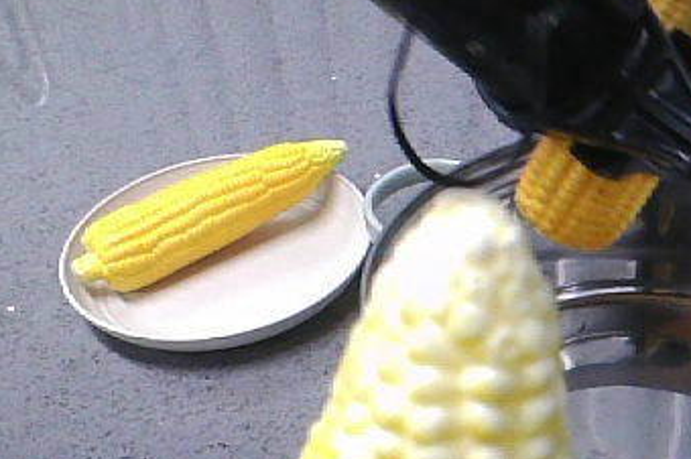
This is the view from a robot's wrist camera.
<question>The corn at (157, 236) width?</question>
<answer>Looks like 5 centimetres.</answer>
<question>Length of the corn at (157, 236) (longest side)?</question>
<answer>I'd say 19 centimetres.</answer>
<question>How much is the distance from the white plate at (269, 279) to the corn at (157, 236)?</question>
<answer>Around 7 centimetres.</answer>
